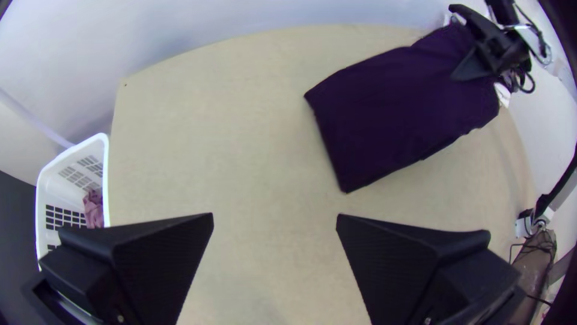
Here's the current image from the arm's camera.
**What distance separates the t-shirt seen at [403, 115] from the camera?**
30.4 centimetres

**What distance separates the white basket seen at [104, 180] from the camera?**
30.9 centimetres

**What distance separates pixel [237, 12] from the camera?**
39.9 centimetres

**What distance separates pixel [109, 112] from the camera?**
51.4 centimetres

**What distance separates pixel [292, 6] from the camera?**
41.9 centimetres

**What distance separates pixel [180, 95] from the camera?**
35.6 centimetres

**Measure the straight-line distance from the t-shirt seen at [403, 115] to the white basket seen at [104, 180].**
57.6 centimetres

